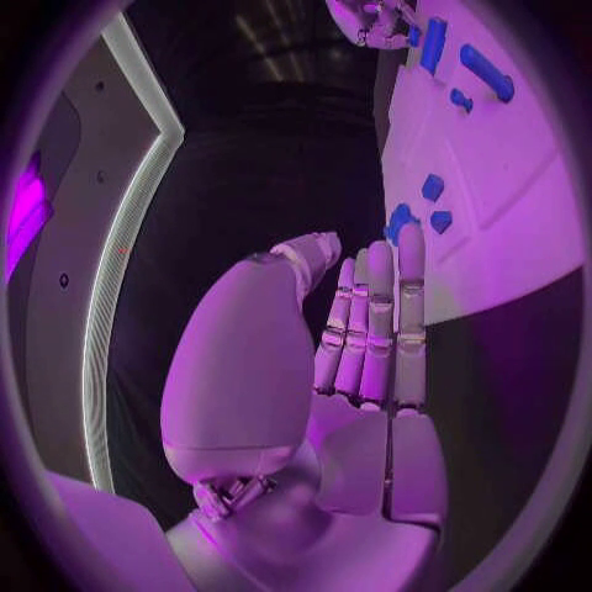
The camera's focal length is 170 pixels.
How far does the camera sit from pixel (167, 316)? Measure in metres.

Pixel (167, 316) sits about 0.735 metres away.

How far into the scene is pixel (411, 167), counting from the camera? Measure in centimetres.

Looks like 19.4 centimetres.

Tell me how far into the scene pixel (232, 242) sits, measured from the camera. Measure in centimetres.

It's roughly 79.3 centimetres from the lens.

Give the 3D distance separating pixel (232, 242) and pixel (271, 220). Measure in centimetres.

approx 22.1 centimetres

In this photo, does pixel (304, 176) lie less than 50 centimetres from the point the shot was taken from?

No.

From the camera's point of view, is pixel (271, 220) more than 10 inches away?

Yes.

